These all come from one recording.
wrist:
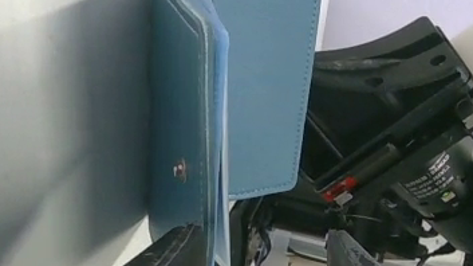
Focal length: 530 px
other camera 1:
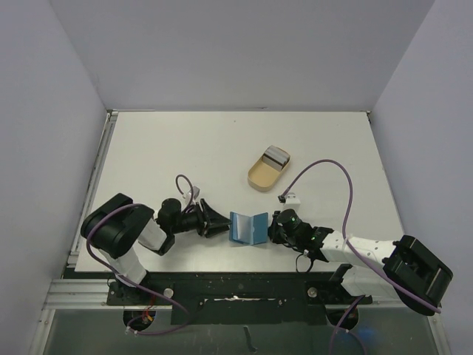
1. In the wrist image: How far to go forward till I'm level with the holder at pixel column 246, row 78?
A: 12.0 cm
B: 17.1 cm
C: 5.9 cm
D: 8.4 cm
D
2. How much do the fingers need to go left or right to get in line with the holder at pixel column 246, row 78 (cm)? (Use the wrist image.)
left by 1.0 cm
